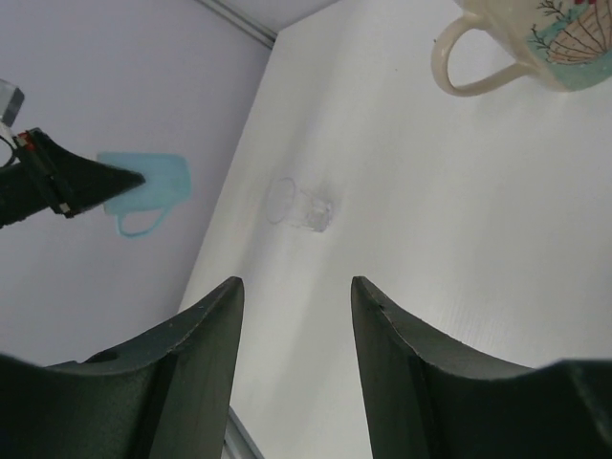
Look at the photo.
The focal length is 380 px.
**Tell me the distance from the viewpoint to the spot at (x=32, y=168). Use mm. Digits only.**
394

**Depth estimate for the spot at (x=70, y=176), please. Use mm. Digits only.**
418

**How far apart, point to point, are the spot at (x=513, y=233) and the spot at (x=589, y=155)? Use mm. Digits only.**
79

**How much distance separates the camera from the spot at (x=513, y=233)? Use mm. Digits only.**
309

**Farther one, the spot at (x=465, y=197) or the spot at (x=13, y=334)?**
spot at (x=13, y=334)

